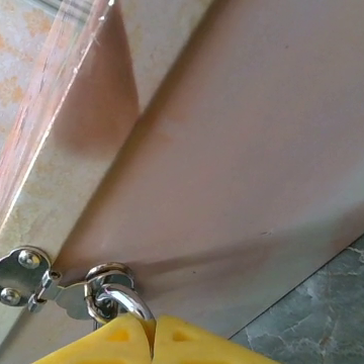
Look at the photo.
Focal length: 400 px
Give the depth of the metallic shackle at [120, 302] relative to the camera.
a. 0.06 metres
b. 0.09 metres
b
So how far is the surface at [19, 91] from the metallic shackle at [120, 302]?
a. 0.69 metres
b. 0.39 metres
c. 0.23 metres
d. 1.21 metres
a
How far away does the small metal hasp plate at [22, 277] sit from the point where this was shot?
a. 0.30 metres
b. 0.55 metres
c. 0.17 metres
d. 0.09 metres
d
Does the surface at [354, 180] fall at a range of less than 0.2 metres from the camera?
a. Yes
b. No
a
